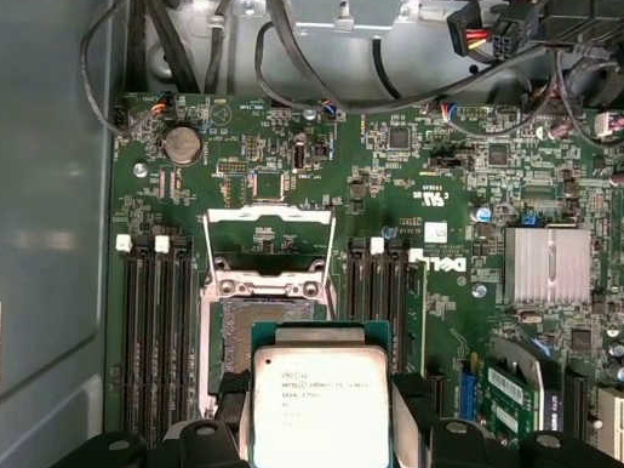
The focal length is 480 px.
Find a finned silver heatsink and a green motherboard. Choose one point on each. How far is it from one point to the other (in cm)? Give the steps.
Finned silver heatsink: pixel (547, 258), depth: about 26.5 cm
Green motherboard: pixel (435, 210), depth: about 27.5 cm
Offset in the image plane: about 6.5 cm
Depth offset = 27.5 - 26.5 = 1.0 cm
Straight-line distance = sqrt(offset in the image plane^2 + depth offset^2) = sqrt(6.5^2 + 1.0^2) = 6.6 cm
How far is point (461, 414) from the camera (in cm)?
27.2
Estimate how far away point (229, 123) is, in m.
0.273
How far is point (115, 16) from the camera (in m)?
0.268
